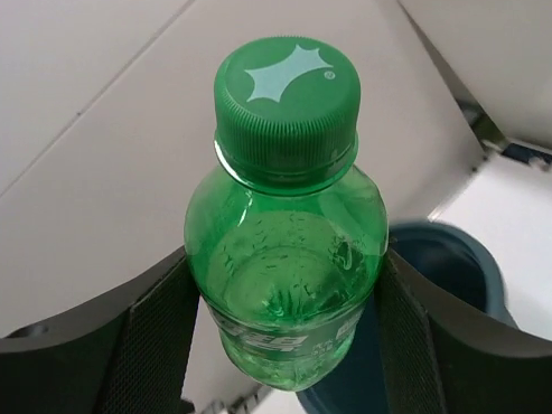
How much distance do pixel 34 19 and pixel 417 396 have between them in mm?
620

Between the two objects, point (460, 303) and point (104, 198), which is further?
point (104, 198)

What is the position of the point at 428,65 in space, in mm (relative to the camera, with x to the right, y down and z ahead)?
(263, -245, 738)

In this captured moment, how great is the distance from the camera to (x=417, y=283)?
0.108 meters

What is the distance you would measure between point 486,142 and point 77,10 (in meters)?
0.726

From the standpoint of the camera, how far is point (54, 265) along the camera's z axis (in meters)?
0.688

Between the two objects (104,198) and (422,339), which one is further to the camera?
(104,198)

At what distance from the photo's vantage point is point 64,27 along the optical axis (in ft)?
1.834

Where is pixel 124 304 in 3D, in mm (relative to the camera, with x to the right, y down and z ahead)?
(-32, 21, 96)

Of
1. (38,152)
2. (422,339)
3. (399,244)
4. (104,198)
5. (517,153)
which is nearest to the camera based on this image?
(422,339)

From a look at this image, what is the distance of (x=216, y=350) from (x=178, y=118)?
1.471 ft

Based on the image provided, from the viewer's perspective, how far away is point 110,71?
1.951 feet

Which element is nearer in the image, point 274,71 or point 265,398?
point 274,71

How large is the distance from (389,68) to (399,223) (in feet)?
1.131

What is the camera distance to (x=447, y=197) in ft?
2.779

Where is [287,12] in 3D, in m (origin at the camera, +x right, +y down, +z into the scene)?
(0.017, -0.284, 0.638)

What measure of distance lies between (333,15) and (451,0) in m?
0.173

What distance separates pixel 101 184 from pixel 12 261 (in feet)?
0.572

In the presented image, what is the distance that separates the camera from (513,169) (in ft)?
2.389

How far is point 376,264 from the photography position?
12.2 cm

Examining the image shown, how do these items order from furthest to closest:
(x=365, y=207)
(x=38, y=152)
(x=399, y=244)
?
(x=38, y=152) > (x=399, y=244) > (x=365, y=207)

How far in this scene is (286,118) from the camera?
85 millimetres

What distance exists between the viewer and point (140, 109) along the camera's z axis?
0.630 meters
